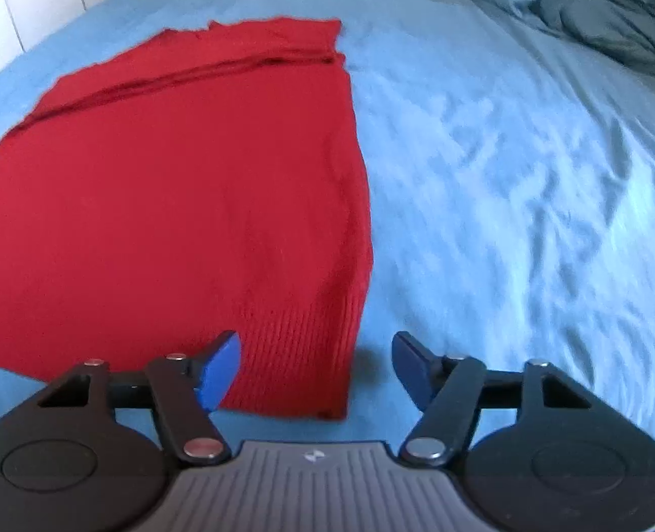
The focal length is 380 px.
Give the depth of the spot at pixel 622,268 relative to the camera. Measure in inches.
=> 7.3 inches.
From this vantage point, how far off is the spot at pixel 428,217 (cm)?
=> 22.2 centimeters.
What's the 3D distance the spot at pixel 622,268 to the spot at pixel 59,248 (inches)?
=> 15.2 inches.
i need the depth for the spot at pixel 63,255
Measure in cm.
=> 22.1 centimeters.
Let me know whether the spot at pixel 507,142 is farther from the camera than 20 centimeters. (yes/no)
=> Yes.
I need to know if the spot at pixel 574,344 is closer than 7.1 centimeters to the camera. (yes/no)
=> No.
